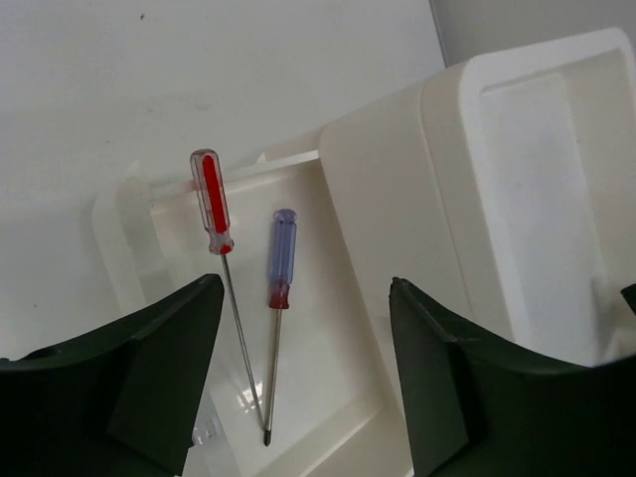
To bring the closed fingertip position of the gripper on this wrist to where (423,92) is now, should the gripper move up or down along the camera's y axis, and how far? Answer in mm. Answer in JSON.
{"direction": "up", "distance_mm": 87}

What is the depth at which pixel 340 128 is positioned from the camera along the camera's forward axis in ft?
0.754

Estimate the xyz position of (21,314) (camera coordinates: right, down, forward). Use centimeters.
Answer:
(-20.0, 4.9, 26.1)

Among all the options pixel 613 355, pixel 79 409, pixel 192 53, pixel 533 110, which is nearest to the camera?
pixel 79 409

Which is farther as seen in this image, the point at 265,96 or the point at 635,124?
the point at 265,96

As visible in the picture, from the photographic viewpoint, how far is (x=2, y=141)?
0.850 ft

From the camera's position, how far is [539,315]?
0.229 meters

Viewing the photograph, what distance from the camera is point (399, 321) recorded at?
0.128 metres

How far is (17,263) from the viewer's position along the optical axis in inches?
10.27

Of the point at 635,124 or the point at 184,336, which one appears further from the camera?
the point at 635,124

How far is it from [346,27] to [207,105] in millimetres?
245

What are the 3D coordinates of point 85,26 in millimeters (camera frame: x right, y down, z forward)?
(-178, -166, 296)

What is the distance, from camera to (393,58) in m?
0.555

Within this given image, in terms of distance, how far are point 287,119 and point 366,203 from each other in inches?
8.96

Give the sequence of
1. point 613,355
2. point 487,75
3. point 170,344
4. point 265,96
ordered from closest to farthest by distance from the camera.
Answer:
point 170,344 → point 487,75 → point 613,355 → point 265,96

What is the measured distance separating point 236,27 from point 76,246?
0.851 ft

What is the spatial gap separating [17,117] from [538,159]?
1.140 feet

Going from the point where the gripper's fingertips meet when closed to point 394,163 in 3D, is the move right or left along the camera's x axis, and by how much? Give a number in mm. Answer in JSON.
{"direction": "right", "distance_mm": 46}

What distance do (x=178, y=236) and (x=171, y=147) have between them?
7.6 centimetres

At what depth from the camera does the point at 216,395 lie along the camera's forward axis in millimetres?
340

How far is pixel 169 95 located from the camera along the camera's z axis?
13.24 inches

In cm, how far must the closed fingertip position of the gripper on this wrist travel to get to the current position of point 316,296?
21.5

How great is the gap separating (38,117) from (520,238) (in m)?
0.328

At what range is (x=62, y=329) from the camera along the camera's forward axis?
0.901ft

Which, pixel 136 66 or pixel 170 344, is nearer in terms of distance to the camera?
pixel 170 344

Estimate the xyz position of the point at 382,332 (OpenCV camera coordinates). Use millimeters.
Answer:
(42, 60, 258)

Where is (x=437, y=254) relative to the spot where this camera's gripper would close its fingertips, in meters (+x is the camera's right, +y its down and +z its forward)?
(0.069, -0.010, 0.056)
